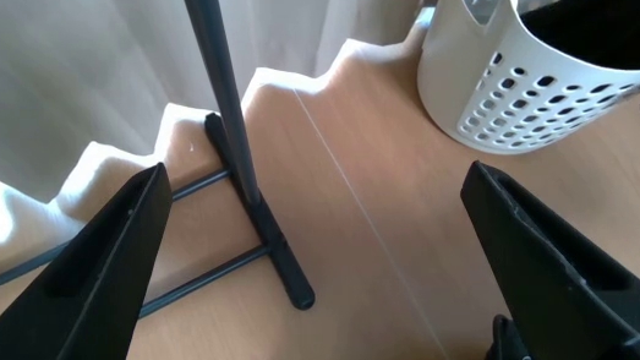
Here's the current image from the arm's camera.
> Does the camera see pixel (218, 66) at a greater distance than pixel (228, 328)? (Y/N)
N
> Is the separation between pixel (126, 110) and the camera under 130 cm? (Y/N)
Y
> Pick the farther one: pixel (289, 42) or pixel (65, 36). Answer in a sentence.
Of pixel (289, 42) and pixel (65, 36), the more remote from the camera is pixel (289, 42).
